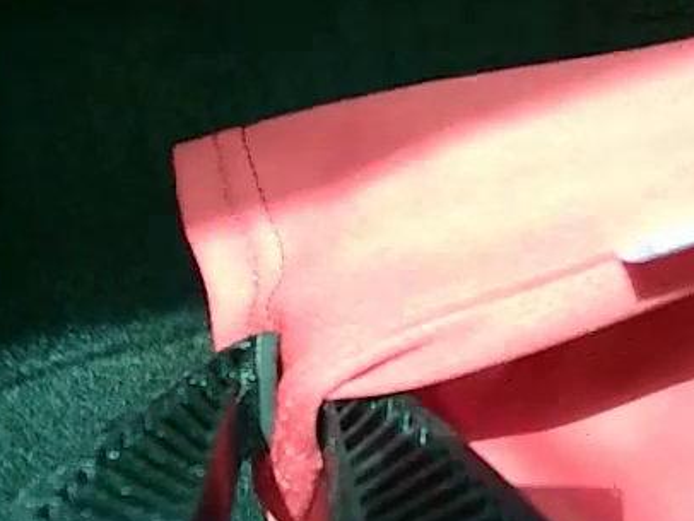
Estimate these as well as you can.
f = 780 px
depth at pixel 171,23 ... 175 millimetres
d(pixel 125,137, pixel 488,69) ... 83 millimetres
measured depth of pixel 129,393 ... 178 millimetres
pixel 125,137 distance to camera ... 177 millimetres
